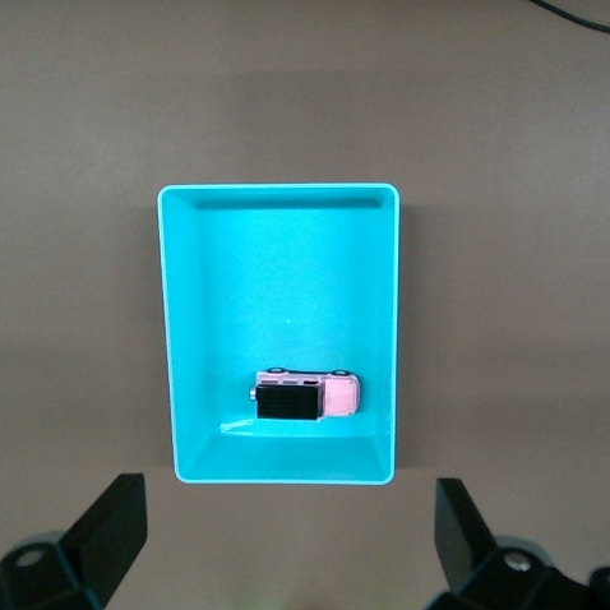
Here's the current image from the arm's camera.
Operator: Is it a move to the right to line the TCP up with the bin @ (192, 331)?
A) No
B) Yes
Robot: A)
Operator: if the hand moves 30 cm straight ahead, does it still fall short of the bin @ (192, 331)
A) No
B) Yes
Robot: B)
